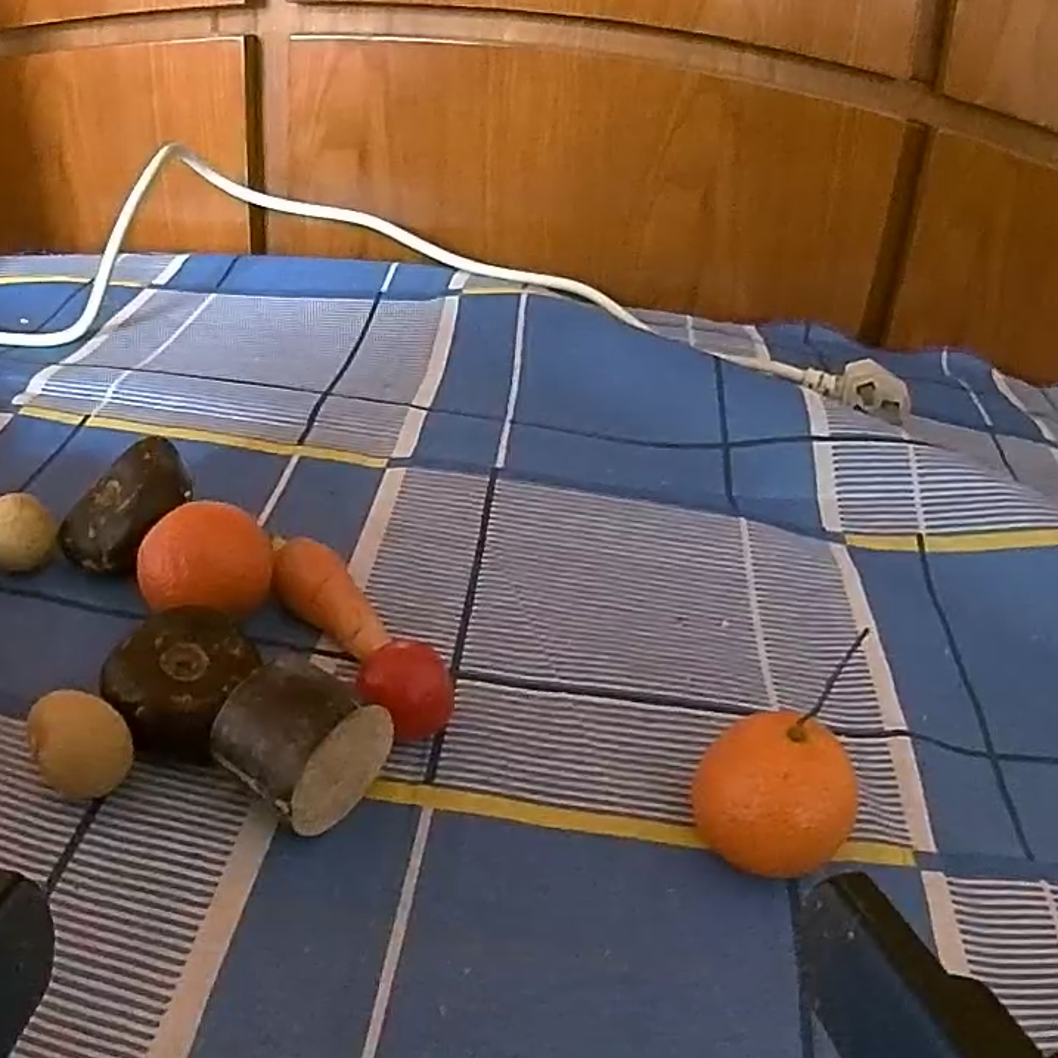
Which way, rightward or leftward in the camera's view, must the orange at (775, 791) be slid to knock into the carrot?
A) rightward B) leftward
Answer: B
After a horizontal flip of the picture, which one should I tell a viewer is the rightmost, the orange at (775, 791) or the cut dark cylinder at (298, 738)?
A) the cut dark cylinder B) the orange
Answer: A
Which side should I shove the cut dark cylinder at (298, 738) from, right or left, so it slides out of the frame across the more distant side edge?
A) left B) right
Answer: A
